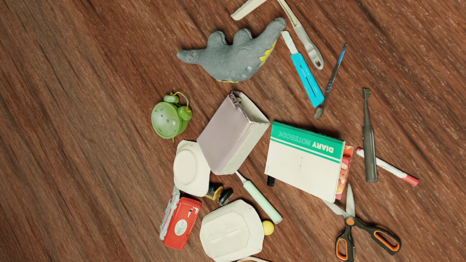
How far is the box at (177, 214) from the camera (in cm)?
112.7
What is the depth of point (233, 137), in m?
0.873
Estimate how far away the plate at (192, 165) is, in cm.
103.5
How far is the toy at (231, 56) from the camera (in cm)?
87.7
